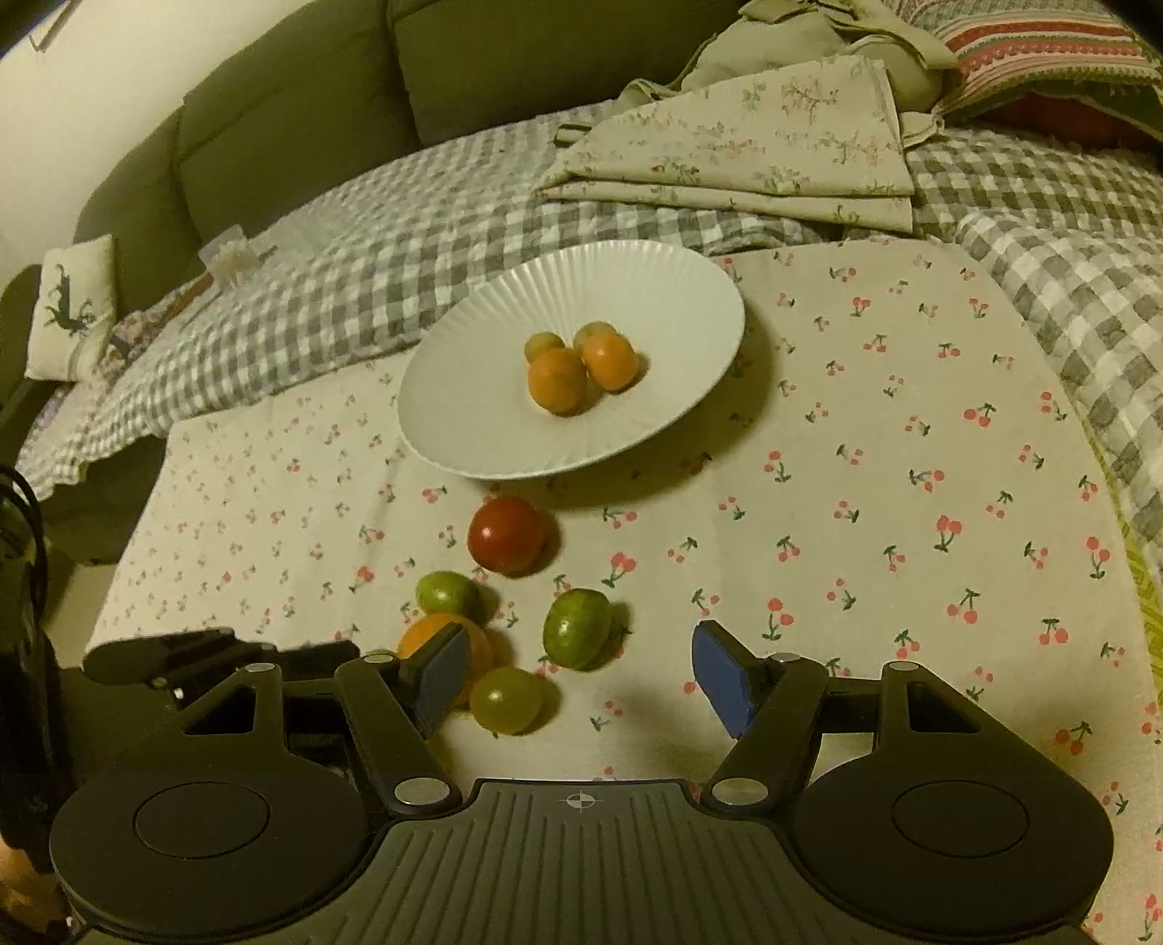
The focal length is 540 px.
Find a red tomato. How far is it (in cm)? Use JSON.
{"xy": [506, 533], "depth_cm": 25.3}
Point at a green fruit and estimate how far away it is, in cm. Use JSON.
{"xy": [575, 634], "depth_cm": 21.6}
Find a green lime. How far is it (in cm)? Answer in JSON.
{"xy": [506, 697], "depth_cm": 20.7}
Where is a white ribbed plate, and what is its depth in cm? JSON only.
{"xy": [466, 411], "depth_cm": 32.2}
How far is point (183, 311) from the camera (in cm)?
73.8
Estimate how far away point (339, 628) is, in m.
0.280
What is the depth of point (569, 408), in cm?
30.8
